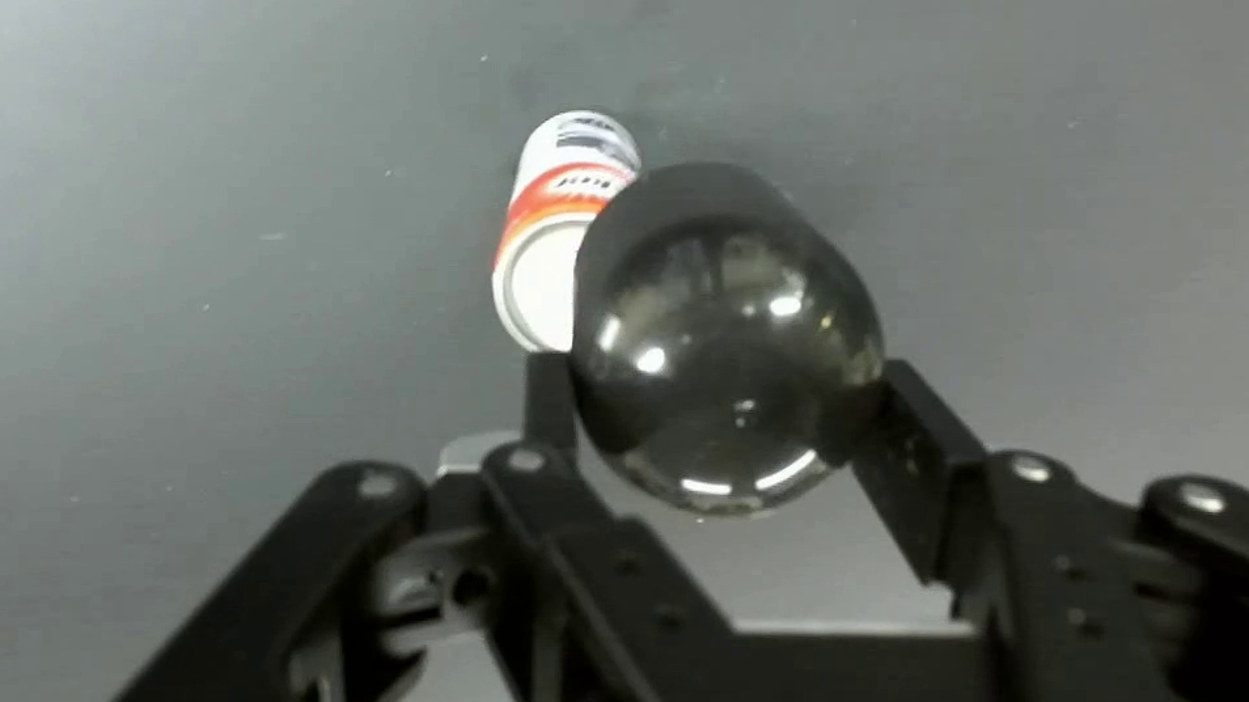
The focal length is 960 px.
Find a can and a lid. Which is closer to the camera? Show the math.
Can: pixel (568, 190), depth: about 30.5 cm
Lid: pixel (727, 329), depth: about 14.5 cm
Comparison: 14.5 < 30.5
Closer: lid
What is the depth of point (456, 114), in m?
0.422
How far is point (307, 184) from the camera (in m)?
0.437
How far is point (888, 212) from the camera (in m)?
0.434
